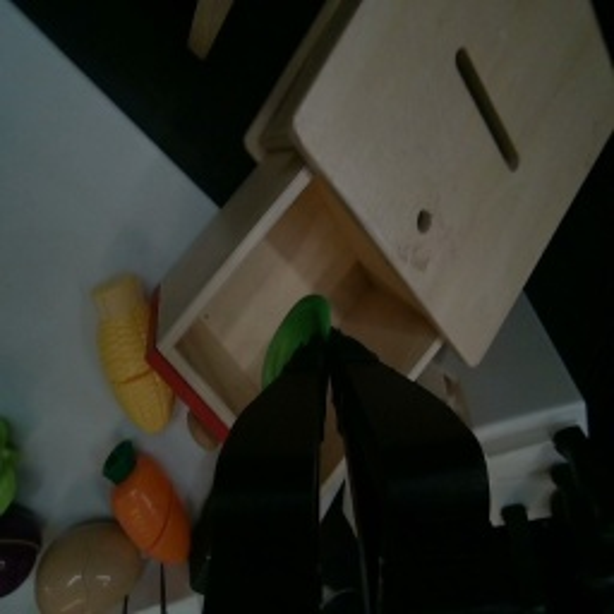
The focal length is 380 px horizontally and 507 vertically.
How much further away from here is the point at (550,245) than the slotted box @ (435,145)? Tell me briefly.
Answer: The point at (550,245) is 6.9 inches farther back.
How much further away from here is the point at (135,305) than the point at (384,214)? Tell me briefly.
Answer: The point at (135,305) is 1.5 inches farther back.
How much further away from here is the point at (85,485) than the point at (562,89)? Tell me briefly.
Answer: The point at (85,485) is 1.6 inches farther back.
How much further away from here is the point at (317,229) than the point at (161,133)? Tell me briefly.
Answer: The point at (317,229) is 1.8 inches farther back.
